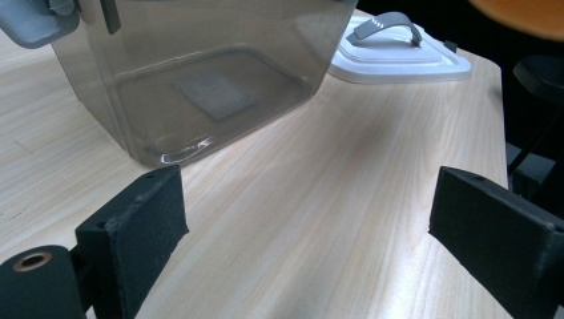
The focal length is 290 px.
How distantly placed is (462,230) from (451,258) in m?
0.153

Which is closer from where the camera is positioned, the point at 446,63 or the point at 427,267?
the point at 427,267

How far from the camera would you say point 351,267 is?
0.178 m

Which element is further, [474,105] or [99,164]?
[474,105]

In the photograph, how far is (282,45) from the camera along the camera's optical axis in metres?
0.202

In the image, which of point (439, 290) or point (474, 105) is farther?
point (474, 105)

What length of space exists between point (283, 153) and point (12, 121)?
7.95 inches

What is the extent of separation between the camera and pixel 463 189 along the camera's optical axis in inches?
2.70

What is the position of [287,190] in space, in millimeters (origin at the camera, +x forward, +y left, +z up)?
(211, -4, -23)

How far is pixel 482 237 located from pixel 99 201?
19.6 centimetres

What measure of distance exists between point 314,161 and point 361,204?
0.164ft

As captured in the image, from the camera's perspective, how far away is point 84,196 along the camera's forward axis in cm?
17.9

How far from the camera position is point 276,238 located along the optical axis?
183 millimetres

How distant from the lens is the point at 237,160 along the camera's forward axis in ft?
0.731

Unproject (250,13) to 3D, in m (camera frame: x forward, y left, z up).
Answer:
(0.162, 0.018, 0.082)

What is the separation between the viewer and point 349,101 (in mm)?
307

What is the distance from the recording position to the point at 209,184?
0.203 meters
